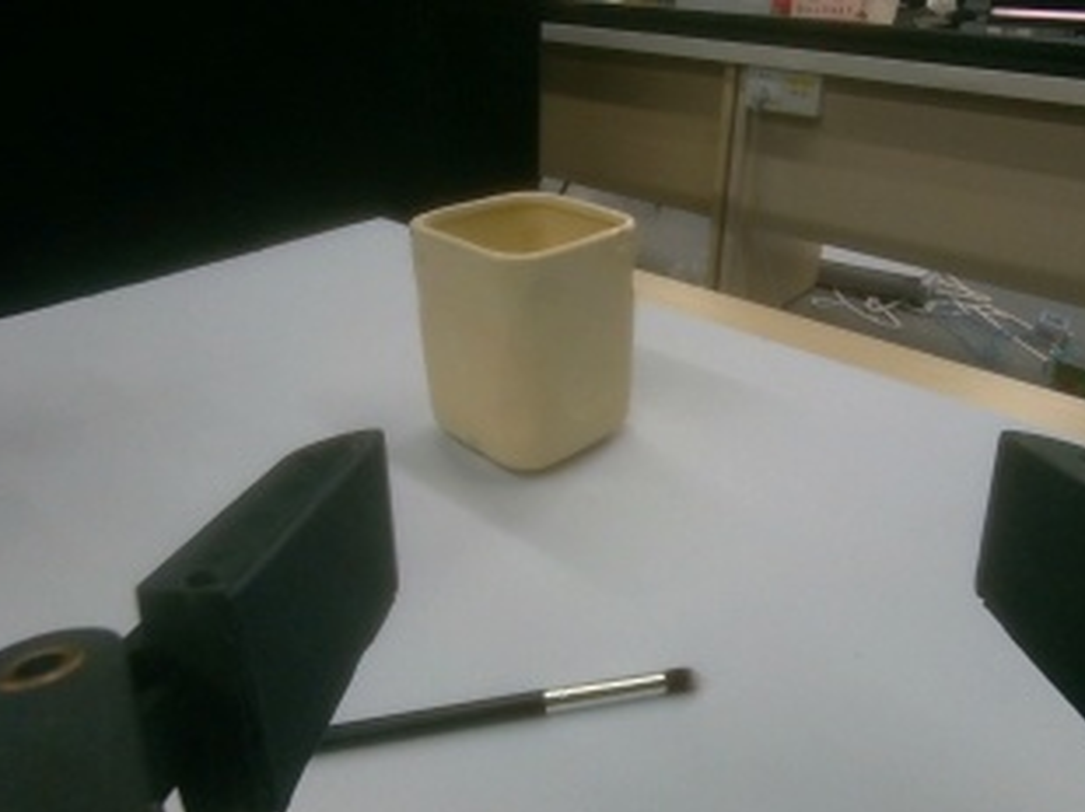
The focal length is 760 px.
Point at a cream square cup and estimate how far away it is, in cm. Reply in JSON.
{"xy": [561, 271], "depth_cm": 31.2}
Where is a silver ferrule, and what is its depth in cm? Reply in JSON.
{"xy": [572, 698], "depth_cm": 25.3}
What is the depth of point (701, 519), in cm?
33.6
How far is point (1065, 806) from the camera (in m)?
0.22
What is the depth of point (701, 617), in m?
0.29
